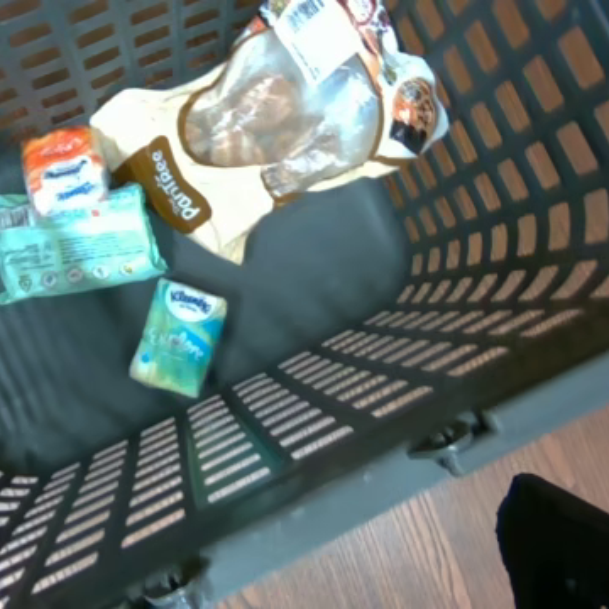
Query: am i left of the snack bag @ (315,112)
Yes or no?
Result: yes
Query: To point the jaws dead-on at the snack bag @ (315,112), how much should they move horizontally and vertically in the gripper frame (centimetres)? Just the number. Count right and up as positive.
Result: [5.4, 3.0]
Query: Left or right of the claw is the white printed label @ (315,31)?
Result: right
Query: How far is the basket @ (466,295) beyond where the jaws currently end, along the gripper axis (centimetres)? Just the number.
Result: 23.0
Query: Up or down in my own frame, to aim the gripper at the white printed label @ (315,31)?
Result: up
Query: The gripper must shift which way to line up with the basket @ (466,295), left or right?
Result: right
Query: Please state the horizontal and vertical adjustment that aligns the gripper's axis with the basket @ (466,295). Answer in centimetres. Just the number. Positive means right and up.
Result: [14.3, -6.8]
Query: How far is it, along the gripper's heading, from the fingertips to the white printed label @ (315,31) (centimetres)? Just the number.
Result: 29.2
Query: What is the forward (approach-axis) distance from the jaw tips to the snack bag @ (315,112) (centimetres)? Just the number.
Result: 28.9
